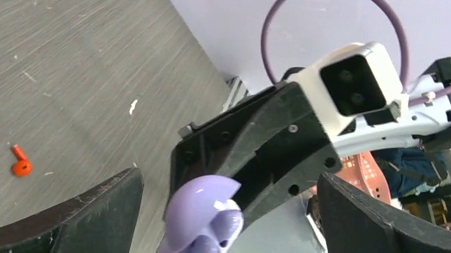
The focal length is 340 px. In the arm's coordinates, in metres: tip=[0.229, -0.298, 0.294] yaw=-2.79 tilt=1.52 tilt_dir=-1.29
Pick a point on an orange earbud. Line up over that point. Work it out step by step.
Orange earbud: at (21, 168)
Where the gripper would land: (217, 179)
Gap right in the picture ~ 0.003 m
Gap up in the picture ~ 0.095 m
Picture right, in the arm's axes = (cos(yaw), sin(yaw)) = (cos(-2.79), sin(-2.79)) = (-0.939, -0.344)
Picture up, in the arm's axes = (-sin(yaw), cos(yaw)) = (0.344, -0.939)
Move = gap right * picture right + gap up * picture up = 0.003 * (-0.939, -0.344) + 0.095 * (0.344, -0.939) = (0.030, -0.090) m
Goal = tip + move = (0.229, -0.298) + (0.030, -0.090) = (0.259, -0.388) m
Length of the move = sqrt(0.030**2 + (-0.090)**2) = 0.095 m
Lined up before moving (within 0.02 m)? 0.095 >= 0.02, so no
